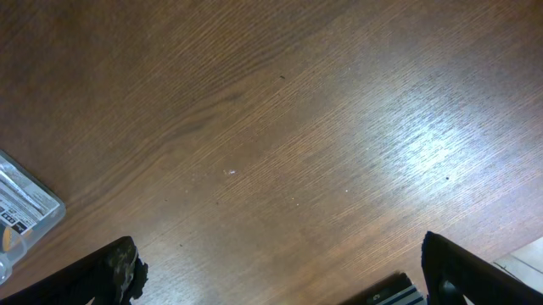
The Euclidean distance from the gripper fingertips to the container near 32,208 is 30.5cm.
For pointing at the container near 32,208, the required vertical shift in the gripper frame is down.
